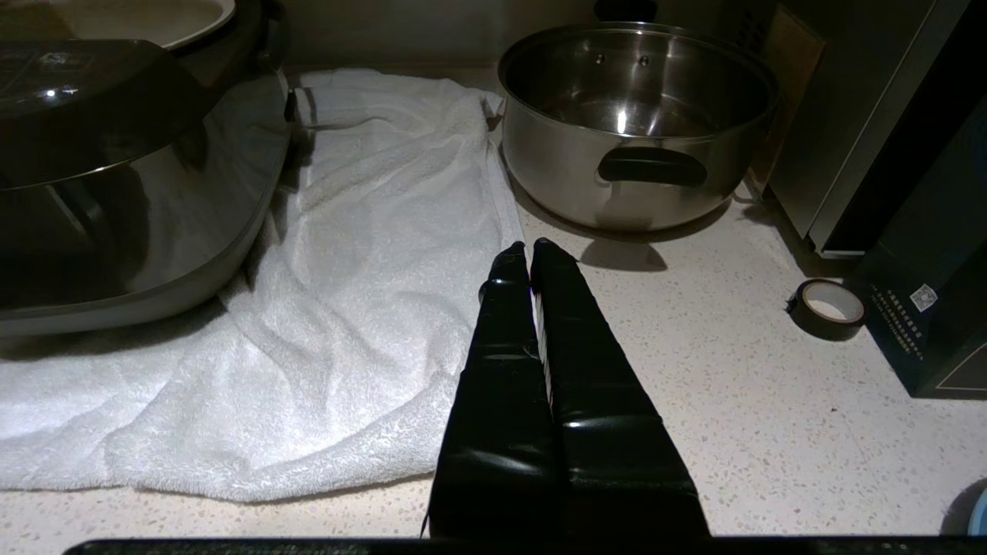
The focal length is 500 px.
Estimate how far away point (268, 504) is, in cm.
29.0
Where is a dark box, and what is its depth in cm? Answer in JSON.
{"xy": [920, 278], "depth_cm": 33.5}
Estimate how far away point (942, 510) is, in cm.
28.9
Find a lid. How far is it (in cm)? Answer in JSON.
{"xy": [101, 97], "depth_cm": 25.8}
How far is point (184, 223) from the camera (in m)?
0.317
